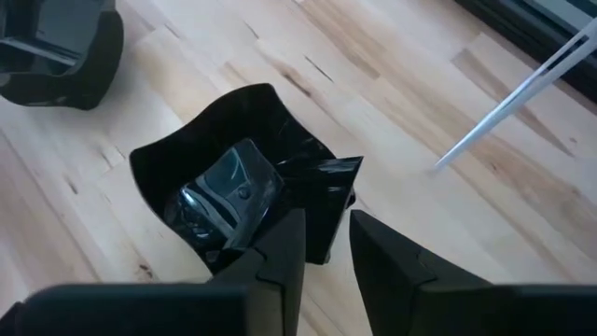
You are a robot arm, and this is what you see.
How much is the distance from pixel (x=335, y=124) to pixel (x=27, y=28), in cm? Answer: 22 cm.
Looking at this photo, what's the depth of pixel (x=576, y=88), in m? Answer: 0.22 m.
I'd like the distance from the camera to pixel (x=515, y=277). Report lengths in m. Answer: 0.19 m.
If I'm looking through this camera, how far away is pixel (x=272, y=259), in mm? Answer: 68 mm.
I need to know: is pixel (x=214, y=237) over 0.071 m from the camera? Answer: Yes.
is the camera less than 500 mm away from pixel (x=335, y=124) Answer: Yes.
